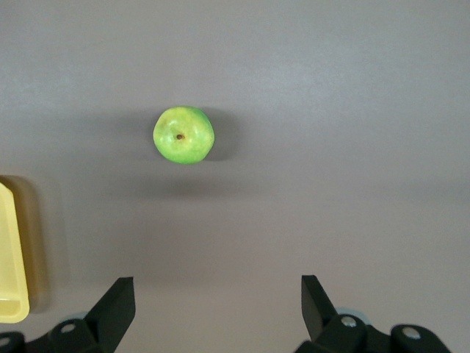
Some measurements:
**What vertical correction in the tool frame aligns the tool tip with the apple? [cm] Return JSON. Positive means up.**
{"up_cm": 9.4}

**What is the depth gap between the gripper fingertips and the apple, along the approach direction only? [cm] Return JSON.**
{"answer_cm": 21.7}

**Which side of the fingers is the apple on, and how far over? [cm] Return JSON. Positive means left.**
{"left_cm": 5.5}

